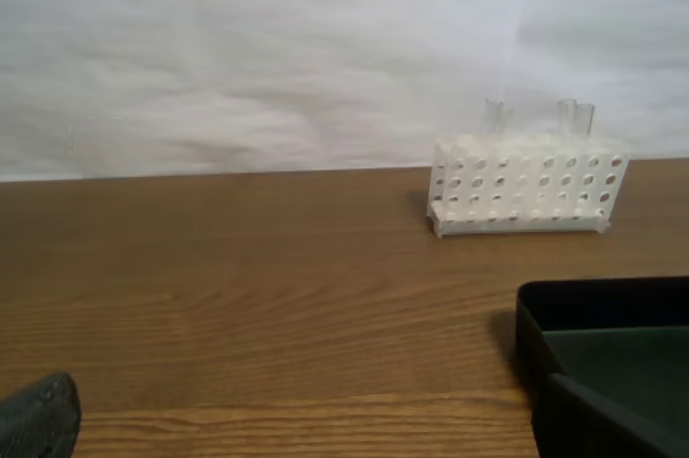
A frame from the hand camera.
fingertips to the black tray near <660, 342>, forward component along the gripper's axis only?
Approximately 214 millimeters.

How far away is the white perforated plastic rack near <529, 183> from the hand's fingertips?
Approximately 430 millimeters.

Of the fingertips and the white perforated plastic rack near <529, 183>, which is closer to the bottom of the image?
The fingertips.

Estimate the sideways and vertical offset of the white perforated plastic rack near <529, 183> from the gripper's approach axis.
199 millimeters right, 89 millimeters down.

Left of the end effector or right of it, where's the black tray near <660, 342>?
Right.

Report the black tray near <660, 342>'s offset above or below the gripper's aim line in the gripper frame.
153 millimeters down.

